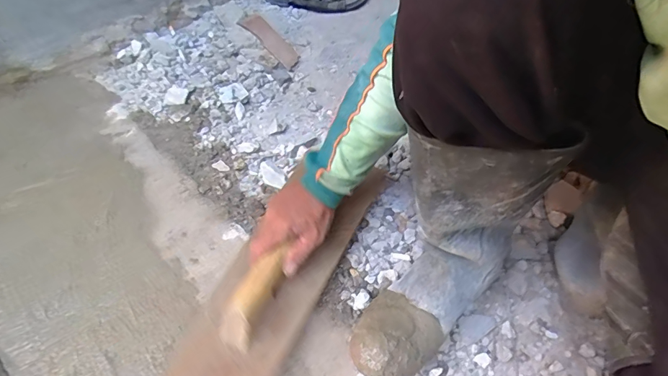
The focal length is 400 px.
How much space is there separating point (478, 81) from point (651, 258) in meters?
0.272

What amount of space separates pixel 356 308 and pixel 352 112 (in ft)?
0.905

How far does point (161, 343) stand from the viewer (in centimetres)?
54.1

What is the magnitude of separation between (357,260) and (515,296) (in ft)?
0.818

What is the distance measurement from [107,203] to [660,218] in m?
0.759

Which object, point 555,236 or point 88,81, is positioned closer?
point 555,236

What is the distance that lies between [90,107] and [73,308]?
0.447 metres

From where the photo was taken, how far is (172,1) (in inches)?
39.60

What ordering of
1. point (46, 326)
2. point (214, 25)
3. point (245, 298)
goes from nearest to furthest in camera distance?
point (245, 298)
point (46, 326)
point (214, 25)

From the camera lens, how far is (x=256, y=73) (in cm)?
94.1

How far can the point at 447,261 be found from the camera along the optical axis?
509 millimetres

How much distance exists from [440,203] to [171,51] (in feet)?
2.631

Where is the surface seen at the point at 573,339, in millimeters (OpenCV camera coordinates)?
(346, 219, 574)

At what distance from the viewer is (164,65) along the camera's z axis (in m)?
0.926

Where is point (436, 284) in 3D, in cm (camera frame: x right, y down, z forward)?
(13.2, 12.5, 51.5)

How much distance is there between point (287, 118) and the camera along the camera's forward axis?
0.862m

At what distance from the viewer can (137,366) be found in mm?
524

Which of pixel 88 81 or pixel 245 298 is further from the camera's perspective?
pixel 88 81

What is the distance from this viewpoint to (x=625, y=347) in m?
0.399

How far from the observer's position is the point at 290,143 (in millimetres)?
808

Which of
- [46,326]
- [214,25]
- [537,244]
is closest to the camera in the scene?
[46,326]

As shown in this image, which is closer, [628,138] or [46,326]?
[628,138]

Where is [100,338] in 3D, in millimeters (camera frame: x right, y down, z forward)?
(-317, 204, 548)
